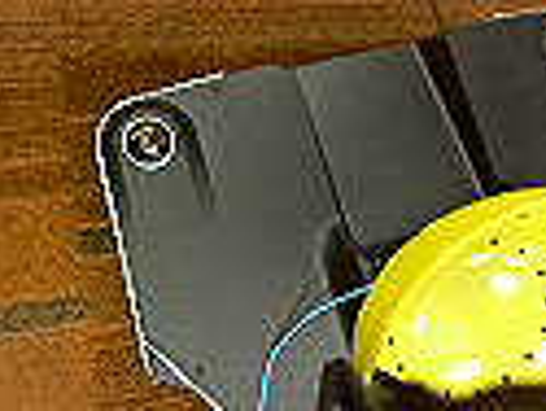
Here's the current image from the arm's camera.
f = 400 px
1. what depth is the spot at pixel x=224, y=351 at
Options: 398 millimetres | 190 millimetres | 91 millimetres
398 millimetres
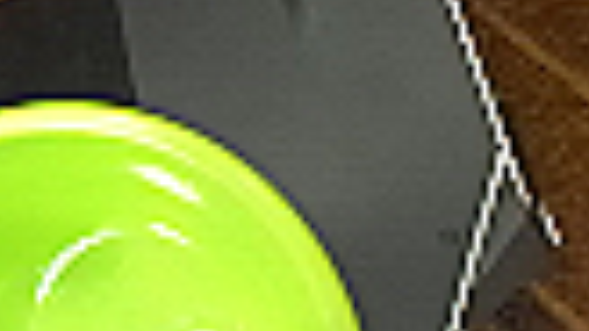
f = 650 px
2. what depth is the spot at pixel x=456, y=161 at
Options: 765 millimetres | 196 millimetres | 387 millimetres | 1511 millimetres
387 millimetres
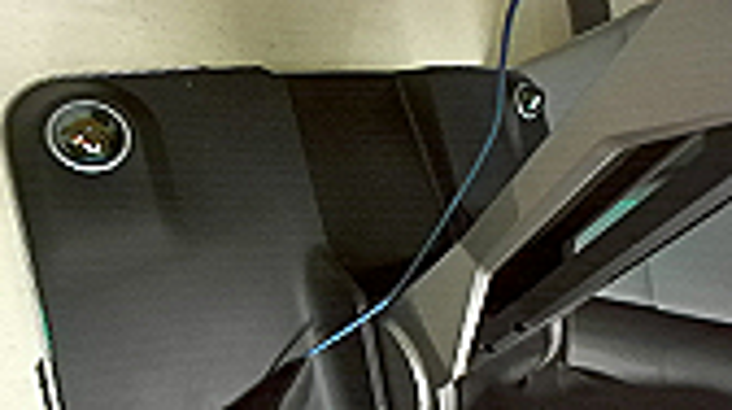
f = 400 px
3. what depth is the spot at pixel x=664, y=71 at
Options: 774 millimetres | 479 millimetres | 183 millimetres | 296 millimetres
183 millimetres
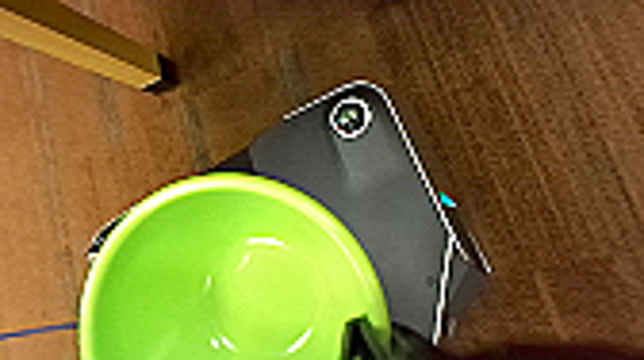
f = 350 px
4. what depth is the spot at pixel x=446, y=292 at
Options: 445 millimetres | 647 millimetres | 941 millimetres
445 millimetres
